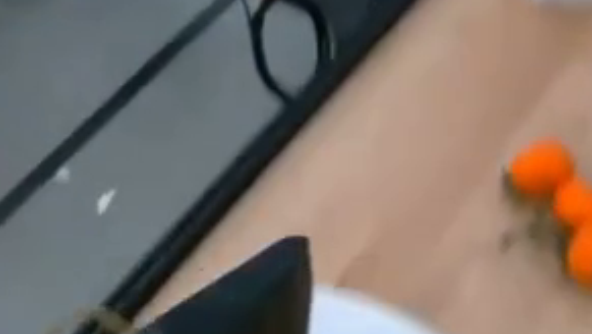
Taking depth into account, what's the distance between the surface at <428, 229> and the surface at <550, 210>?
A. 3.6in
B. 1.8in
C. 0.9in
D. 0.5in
A
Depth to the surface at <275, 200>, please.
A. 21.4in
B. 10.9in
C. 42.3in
A
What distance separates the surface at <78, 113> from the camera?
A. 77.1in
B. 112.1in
A
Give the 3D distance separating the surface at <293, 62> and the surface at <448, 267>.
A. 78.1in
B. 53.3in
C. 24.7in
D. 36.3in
B
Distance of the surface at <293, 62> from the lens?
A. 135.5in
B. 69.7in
B
